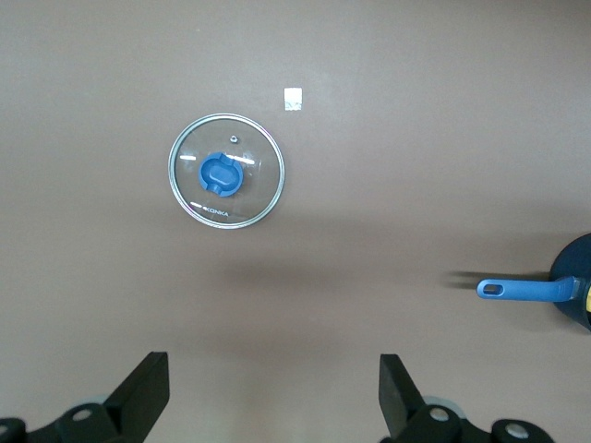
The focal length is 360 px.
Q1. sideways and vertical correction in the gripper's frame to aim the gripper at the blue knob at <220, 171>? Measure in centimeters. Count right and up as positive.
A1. -10.1, 10.9

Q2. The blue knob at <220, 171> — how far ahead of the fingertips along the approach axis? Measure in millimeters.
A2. 355

